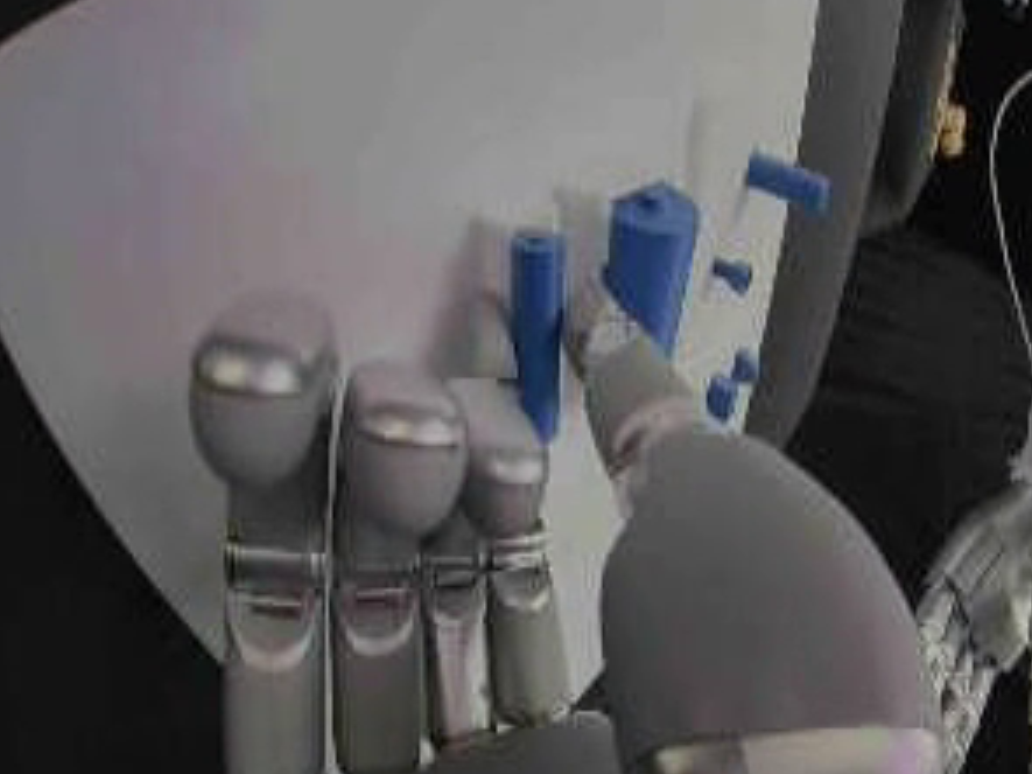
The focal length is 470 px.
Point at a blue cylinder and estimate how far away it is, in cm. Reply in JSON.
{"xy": [652, 229], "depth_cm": 13.6}
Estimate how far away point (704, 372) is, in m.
0.290
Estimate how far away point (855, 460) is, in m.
1.126
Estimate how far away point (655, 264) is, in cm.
14.2
